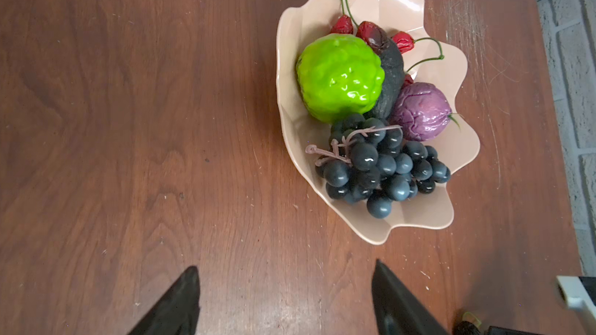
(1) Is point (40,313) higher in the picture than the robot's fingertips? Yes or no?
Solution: No
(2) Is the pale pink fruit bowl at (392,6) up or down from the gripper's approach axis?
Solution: Up
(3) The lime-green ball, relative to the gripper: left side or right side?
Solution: Right
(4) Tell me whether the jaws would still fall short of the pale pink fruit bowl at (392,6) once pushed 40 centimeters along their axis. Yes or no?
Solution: No
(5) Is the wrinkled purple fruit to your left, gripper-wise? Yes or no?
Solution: No
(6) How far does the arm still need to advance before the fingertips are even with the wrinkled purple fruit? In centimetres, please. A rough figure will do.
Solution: 17 centimeters
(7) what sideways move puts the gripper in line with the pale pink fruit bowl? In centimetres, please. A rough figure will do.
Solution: Right 13 centimeters
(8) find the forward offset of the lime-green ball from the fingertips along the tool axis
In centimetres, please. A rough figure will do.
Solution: 15 centimeters
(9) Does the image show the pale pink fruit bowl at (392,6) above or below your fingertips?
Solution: Above
